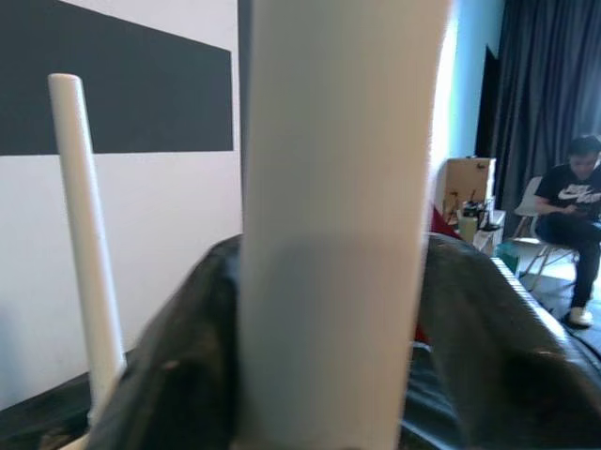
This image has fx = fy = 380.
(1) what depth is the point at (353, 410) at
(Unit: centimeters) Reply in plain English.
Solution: The depth is 6.6 cm.
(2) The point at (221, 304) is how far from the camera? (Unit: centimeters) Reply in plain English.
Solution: I'd estimate 6.4 cm.
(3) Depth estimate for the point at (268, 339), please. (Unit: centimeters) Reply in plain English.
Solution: The depth is 6.3 cm.
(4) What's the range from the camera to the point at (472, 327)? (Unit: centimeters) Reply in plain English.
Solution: I'd estimate 6.3 cm.
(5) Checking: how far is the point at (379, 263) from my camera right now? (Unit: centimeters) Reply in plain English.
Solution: 6.1 cm.
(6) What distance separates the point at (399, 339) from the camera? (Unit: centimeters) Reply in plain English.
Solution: Estimated at 6.7 cm.
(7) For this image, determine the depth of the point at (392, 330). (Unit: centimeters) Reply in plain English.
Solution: Roughly 6.5 cm.
